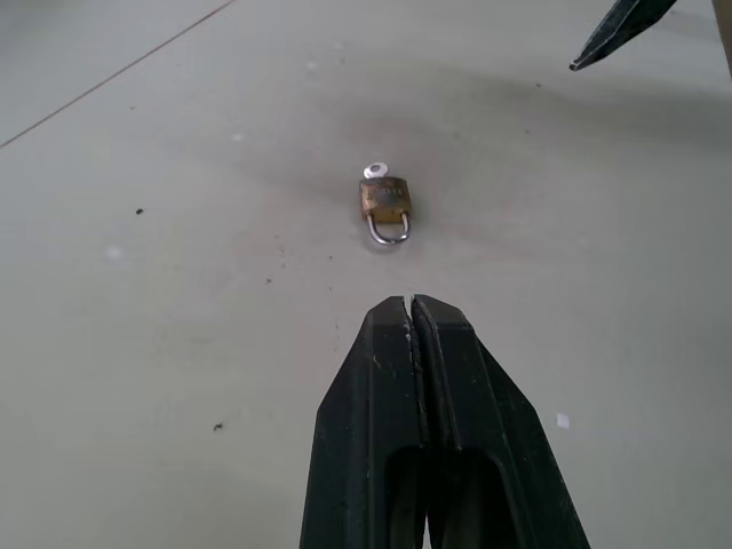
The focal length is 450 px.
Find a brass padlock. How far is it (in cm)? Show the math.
Location: (384, 193)
Edge pixels: (360, 204), (409, 202)
Span in the image = sqrt((409 - 360)**2 + (204 - 202)**2) = 49 px
Actual span ~ 2.3 cm
Depth = focal length * actual span / span in the image = 450 * 2.3 / 49 = 21.1 cm
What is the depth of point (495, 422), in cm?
6.2
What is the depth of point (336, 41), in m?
0.324
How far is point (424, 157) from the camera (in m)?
0.247
